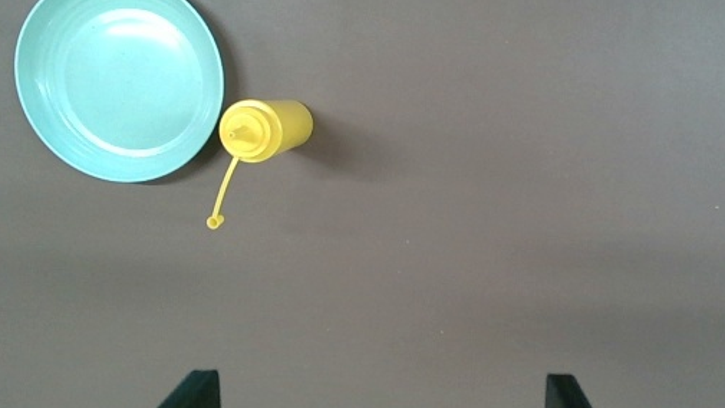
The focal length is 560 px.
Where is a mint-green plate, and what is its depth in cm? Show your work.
Location: (121, 75)
Edges: (48, 147), (190, 5)
Size in the image = √((190 - 48)² + (147 - 5)²) = 201 px
True size ≈ 19.9 cm
Depth = focal length × true size / size in the image = 560 × 19.9 / 201 = 55.4 cm
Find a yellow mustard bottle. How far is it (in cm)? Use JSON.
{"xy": [266, 127], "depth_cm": 41.6}
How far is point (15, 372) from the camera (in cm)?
60.1
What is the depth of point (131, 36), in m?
0.537
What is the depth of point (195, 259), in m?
0.581
